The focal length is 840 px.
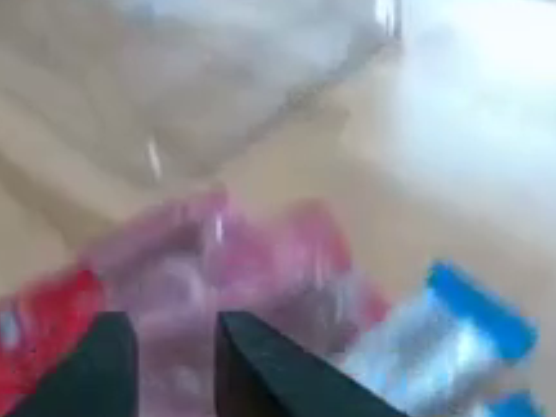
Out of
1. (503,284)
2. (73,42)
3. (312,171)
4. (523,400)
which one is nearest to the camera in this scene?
(523,400)

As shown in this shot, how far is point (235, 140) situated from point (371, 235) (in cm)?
6.4

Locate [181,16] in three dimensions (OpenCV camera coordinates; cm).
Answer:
(-4.2, -8.2, 35.6)

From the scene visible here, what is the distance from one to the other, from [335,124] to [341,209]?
4.0 centimetres

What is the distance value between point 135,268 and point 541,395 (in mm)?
114

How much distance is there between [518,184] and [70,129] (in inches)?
6.22

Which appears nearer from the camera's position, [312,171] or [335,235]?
[335,235]

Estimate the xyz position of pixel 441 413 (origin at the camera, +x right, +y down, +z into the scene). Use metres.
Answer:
(0.038, 0.049, 0.213)

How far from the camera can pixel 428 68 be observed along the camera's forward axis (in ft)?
1.035

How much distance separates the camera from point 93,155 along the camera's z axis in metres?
0.302

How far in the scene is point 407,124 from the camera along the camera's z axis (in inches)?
11.68

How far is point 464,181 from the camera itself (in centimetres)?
27.7

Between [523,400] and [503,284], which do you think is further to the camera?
[503,284]

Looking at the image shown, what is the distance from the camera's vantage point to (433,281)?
0.240m

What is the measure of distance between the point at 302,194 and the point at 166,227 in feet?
0.152

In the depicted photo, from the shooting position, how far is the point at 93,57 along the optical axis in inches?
13.52

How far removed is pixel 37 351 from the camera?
0.235 meters

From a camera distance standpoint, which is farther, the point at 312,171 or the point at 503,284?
the point at 312,171

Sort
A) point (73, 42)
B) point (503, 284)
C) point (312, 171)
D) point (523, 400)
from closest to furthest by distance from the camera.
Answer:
point (523, 400) < point (503, 284) < point (312, 171) < point (73, 42)

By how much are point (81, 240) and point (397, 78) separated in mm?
128

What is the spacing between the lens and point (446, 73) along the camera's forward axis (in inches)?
12.33

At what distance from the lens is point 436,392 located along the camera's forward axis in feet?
0.705

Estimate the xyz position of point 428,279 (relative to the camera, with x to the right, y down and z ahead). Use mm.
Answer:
(40, 19, 242)
